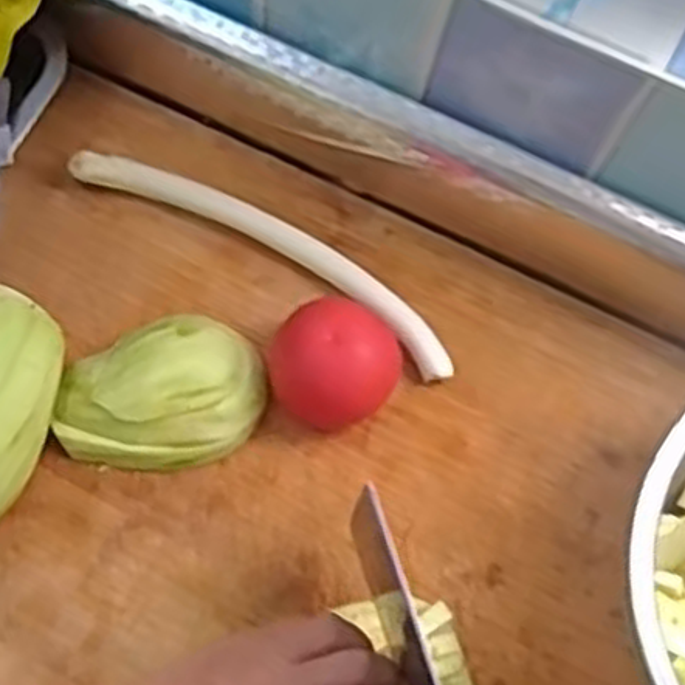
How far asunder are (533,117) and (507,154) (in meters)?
0.230

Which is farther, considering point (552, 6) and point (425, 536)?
point (425, 536)

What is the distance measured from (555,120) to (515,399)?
6.07 inches

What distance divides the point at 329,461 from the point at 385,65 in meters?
0.216

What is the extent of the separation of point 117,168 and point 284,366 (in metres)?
0.166

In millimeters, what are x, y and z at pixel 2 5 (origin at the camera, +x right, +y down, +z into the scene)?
(-192, -190, 575)

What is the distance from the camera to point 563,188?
2.566 feet

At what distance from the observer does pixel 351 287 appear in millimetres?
607

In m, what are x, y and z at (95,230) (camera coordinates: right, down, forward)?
(-0.148, -0.067, 0.612)

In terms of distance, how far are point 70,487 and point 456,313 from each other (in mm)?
239

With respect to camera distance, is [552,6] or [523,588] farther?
[523,588]

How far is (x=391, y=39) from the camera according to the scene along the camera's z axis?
0.558 metres

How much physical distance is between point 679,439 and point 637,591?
0.073 m

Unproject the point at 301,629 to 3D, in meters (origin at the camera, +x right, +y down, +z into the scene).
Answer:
(-0.020, 0.138, 0.494)

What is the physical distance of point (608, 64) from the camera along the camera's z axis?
1.640 ft

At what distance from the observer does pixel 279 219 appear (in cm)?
62.1

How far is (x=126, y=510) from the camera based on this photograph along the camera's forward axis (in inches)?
21.96

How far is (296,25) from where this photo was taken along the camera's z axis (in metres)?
0.576

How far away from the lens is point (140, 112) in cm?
64.2

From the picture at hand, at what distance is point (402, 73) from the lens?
0.573 m
